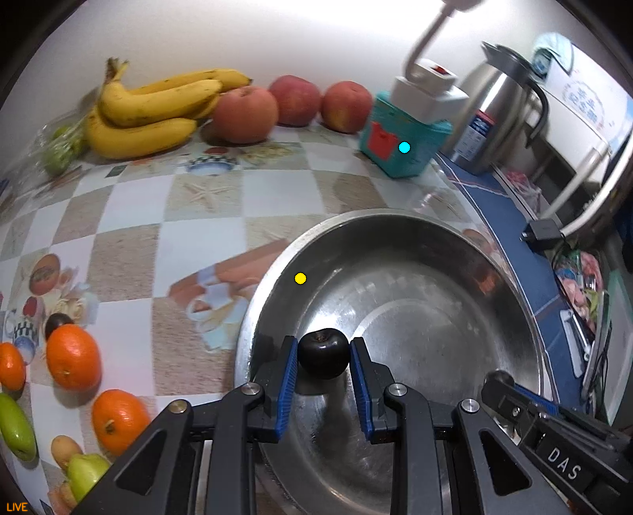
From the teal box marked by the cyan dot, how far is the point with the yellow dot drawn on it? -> About 18.9 cm
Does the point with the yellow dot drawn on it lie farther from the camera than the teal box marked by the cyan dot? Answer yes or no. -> No
